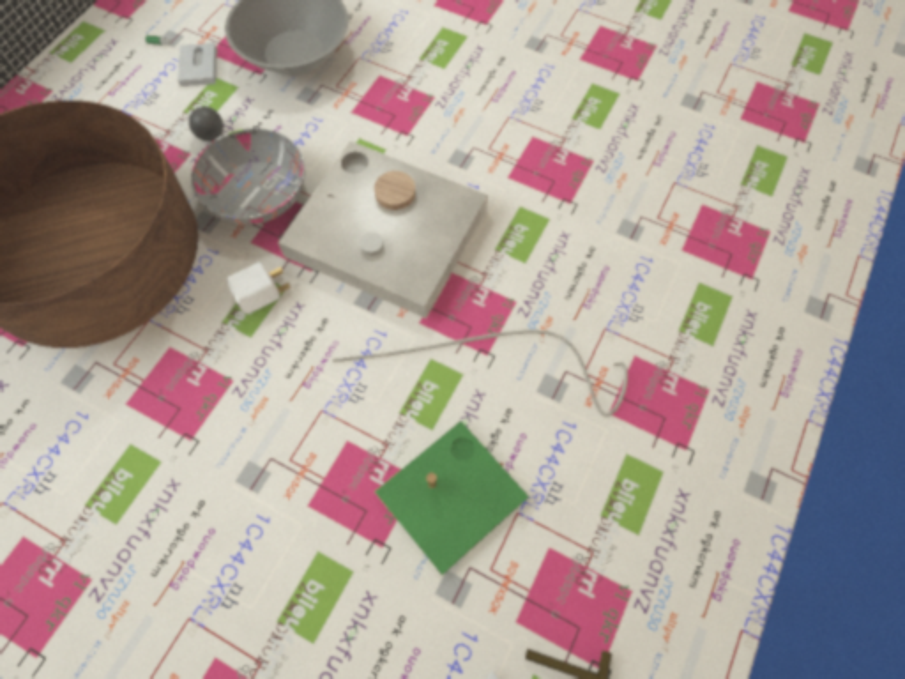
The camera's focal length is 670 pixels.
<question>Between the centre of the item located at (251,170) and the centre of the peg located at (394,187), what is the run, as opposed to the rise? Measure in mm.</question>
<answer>176</answer>
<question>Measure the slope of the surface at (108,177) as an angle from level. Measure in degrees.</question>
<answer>0</answer>
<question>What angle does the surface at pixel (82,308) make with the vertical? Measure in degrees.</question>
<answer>1</answer>
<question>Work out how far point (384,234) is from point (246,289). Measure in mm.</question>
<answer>165</answer>
